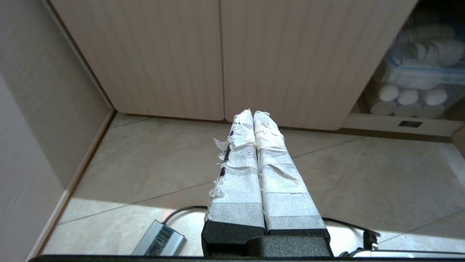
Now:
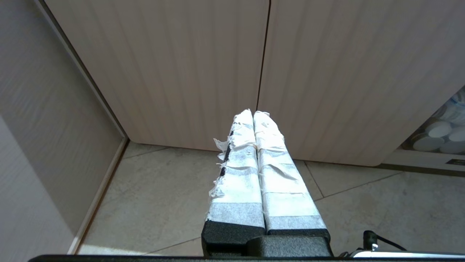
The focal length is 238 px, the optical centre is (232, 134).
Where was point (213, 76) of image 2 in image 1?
[181, 40]
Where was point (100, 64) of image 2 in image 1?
[84, 31]
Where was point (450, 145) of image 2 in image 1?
[402, 109]
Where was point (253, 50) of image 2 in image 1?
[211, 13]
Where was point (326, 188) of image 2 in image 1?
[293, 151]
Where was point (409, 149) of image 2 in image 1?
[366, 113]
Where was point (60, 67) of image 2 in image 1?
[48, 34]
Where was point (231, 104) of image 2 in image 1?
[200, 68]
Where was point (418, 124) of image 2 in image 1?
[363, 83]
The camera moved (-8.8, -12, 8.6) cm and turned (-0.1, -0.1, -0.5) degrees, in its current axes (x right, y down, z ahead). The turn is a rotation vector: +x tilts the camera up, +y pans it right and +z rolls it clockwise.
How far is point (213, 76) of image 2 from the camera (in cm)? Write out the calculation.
Same point in image 1: (181, 40)
Lens distortion: small
Without the rotation = (181, 40) rotated by (0.1, 0.1, 0.5) degrees = (182, 39)
Parallax in y = 39 - 76 = -37 px
Pixels from centre = 39 - 134 = -95 px
Depth = (focal length × move down - pixels from centre × move ahead) / parallax = (238 × (-12) - (-95) × 8.6) / (-37) = (-2856 - (-817)) / (-37) = -2039 / (-37) = 55.1 cm
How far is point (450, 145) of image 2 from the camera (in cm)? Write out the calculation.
Same point in image 1: (402, 109)
Lens distortion: small
Without the rotation = (402, 109) rotated by (0.1, 0.1, 0.5) degrees = (403, 110)
Parallax in x = 403 - 450 = -47 px
Pixels from centre = 403 - 232 = 171 px
Depth = (focal length × move right - pixels from centre × move ahead) / parallax = (238 × (-8.8) - 171 × 8.6) / (-47) = (-2094.4 - 1470.6) / (-47) = -3565 / (-47) = 75.9 cm
